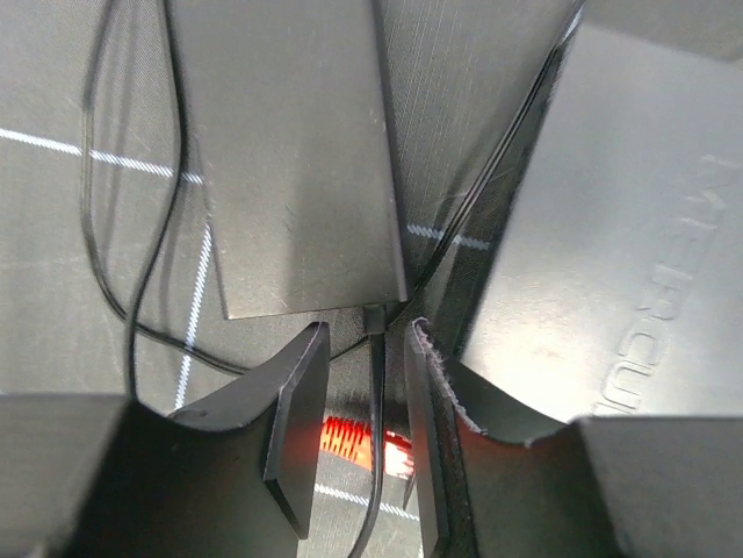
> What's the fingertip-to-target distance if the target is the red plug, in cm?
4.0 centimetres.
